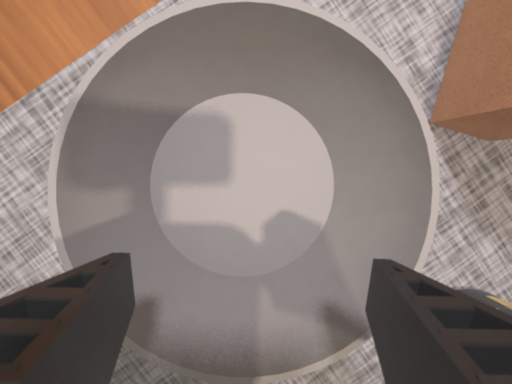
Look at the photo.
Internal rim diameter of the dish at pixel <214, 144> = 13.9 cm
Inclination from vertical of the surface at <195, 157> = 90°
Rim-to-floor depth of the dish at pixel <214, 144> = 6.0 cm
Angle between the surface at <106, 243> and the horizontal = 71°
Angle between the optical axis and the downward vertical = 6°
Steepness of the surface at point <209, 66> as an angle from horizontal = 67°
